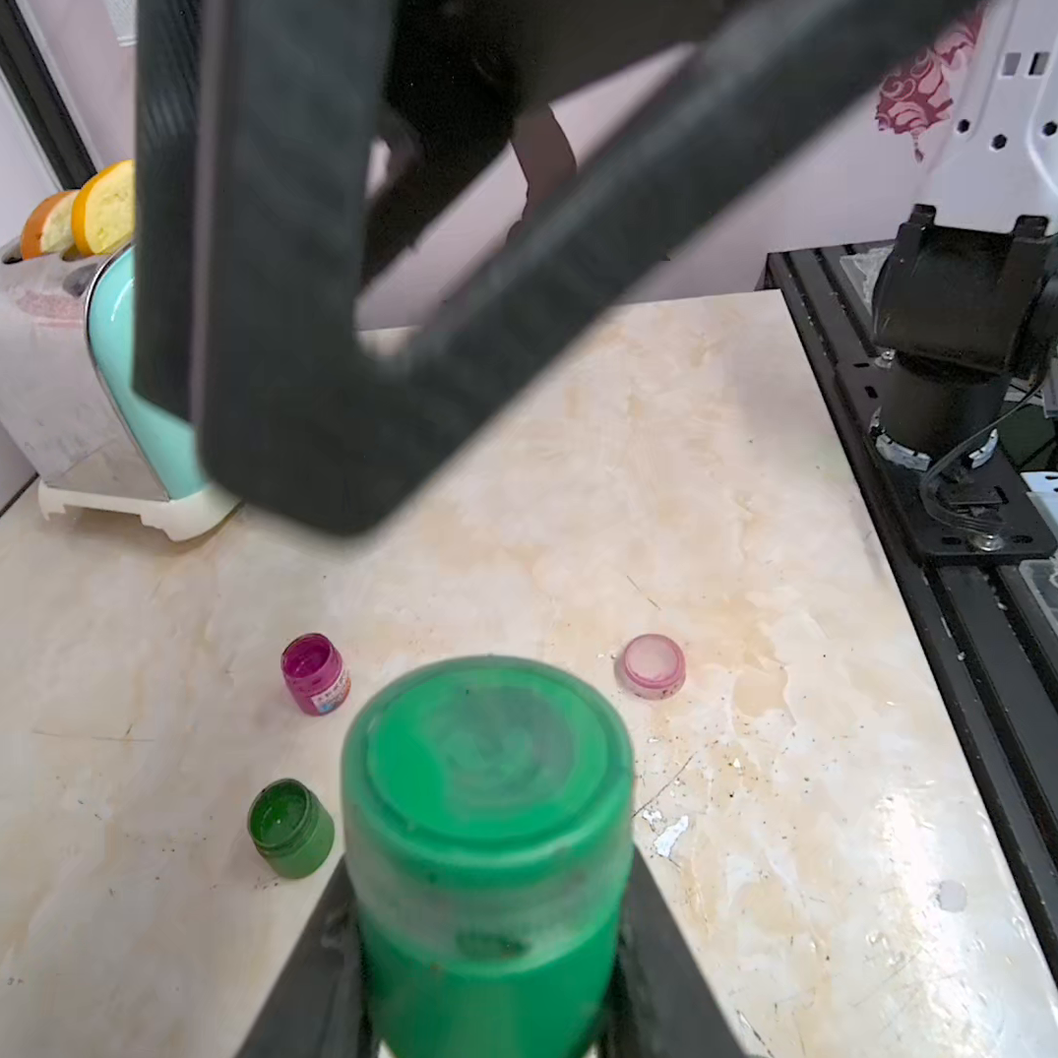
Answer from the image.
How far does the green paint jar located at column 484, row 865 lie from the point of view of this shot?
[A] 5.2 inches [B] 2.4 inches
B
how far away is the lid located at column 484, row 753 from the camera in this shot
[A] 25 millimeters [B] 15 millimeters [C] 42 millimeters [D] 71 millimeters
D
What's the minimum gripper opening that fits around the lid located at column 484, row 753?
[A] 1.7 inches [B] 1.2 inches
B
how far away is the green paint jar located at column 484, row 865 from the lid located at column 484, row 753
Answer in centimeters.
1.1 centimeters
